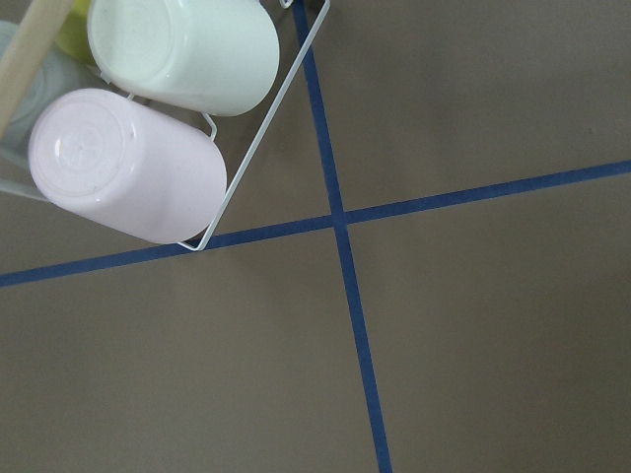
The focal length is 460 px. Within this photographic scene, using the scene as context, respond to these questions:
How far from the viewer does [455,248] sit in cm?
35.6

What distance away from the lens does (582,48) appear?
1.176 feet

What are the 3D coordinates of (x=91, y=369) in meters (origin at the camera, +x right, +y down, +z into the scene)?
(-0.177, 0.102, 0.361)

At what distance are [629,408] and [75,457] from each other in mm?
430

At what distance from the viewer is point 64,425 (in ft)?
1.180

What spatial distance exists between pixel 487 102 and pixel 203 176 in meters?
0.235

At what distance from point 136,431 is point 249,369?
0.101 m

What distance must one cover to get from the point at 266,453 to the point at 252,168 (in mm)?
223

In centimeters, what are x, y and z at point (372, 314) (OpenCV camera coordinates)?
(4.4, 5.9, 35.6)

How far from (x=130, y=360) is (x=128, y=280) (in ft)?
0.205

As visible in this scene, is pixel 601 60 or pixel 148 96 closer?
pixel 148 96

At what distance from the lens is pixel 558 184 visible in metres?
0.355

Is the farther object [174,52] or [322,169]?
[322,169]

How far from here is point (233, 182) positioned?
1.165ft

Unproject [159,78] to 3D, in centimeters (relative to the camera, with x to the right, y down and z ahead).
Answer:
(-7.3, -7.5, 21.3)

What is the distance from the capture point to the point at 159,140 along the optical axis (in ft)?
0.709

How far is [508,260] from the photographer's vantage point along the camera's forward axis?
0.354 metres

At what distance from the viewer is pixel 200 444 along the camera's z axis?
35.6 centimetres

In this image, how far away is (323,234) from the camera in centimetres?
35.9

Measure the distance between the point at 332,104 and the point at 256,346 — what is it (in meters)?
0.199

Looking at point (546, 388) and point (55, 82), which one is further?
point (546, 388)
